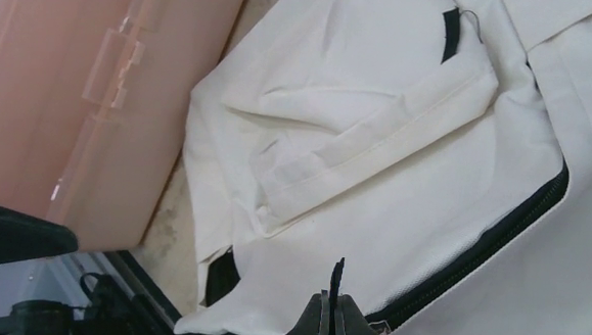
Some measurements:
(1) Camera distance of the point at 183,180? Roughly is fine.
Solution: 525 millimetres
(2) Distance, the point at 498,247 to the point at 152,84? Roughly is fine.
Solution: 378 millimetres
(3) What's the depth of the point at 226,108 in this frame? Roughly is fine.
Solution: 448 millimetres
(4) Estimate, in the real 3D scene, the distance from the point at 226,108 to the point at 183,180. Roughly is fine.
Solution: 122 millimetres
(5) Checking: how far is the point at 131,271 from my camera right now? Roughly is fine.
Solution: 545 millimetres
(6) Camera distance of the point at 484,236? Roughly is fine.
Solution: 175 millimetres
